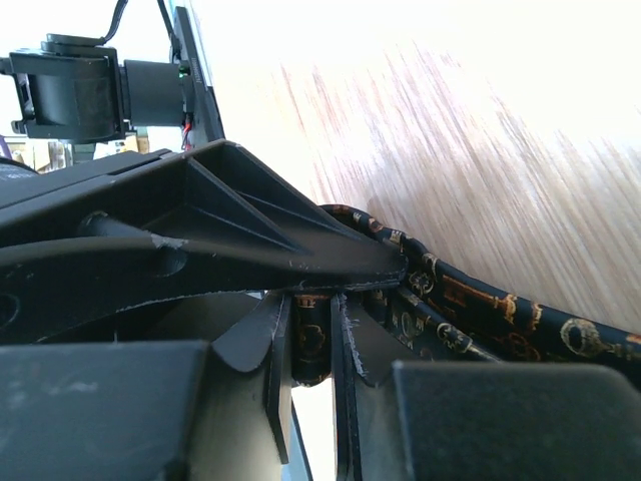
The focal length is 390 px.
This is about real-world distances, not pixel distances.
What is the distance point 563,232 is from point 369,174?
0.079 m

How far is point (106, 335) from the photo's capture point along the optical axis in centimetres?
9.5

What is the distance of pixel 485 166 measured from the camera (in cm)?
10.6

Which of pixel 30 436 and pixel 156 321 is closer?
pixel 30 436

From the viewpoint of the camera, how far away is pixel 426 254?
0.414ft

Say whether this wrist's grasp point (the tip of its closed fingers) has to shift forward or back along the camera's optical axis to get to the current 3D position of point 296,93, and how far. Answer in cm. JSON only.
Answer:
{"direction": "forward", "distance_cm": 5.4}

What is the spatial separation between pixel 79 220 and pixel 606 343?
120mm

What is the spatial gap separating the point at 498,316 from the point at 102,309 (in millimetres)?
95

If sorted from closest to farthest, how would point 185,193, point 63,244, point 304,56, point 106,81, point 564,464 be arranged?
point 564,464 < point 63,244 < point 185,193 < point 304,56 < point 106,81

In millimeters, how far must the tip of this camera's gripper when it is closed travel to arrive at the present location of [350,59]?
92

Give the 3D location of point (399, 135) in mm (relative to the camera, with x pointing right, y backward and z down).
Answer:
(27, -136, -36)

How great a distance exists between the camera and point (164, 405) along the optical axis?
0.031m

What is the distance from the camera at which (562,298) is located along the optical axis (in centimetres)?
9.1

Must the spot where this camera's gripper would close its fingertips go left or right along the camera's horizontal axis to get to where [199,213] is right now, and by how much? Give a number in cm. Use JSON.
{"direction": "left", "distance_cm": 3.6}

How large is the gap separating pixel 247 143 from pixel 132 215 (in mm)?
188

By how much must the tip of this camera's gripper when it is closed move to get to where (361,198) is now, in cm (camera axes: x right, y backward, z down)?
(1.9, -1.3, -3.5)

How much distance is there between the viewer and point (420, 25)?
121 millimetres

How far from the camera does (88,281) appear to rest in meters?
0.081

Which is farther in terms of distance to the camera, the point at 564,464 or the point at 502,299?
the point at 502,299

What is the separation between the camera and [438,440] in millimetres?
29

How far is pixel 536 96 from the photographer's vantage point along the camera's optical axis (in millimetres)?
91

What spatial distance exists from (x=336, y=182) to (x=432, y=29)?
0.253ft

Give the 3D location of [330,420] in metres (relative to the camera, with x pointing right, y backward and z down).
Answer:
(0.004, -0.213, 0.099)

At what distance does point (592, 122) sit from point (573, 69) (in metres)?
0.013

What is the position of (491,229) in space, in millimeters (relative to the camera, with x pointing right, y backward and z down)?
(46, -107, -3)

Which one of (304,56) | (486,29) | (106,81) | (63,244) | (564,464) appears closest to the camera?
(564,464)

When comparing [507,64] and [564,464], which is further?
[507,64]
